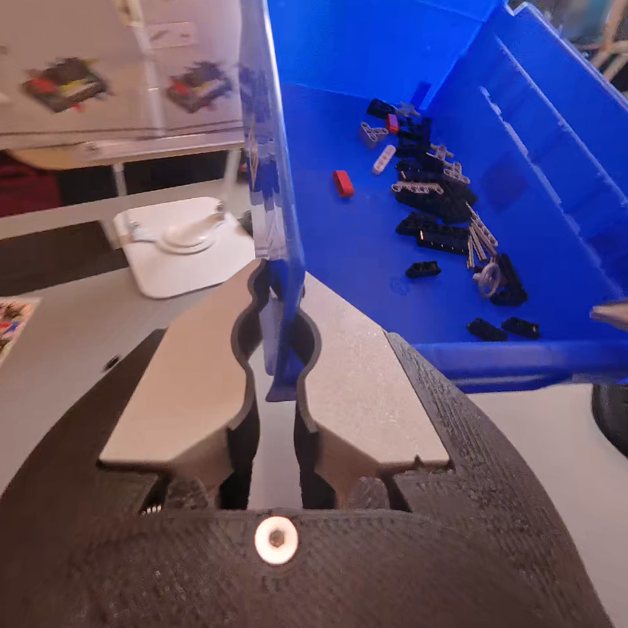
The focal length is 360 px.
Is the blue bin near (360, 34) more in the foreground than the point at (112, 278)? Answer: Yep.
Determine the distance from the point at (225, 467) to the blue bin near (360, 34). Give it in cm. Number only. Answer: 33.7
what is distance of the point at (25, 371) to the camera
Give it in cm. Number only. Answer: 31.5
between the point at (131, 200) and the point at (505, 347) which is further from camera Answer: point at (131, 200)
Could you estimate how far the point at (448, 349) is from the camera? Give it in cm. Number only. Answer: 14.8
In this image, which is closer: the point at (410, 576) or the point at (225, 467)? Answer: point at (410, 576)
